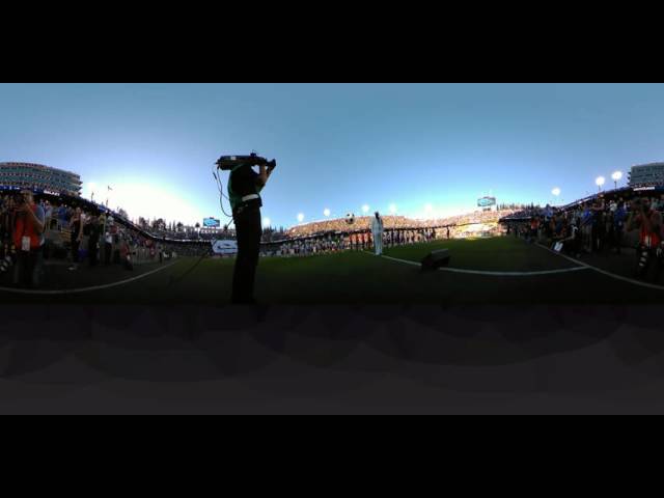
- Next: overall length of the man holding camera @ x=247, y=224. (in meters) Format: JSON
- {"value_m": 1.83}
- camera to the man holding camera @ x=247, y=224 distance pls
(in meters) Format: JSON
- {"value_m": 4.25}
